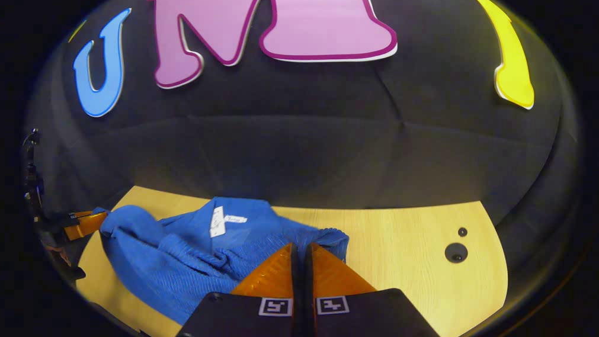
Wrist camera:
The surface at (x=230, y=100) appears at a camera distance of 23.4 cm.
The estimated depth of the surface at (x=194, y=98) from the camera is 23.5 cm.
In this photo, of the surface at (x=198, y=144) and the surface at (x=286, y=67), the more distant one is the surface at (x=198, y=144).
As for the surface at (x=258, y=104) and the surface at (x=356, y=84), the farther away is the surface at (x=258, y=104).
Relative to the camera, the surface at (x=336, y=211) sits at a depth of 37.3 cm.
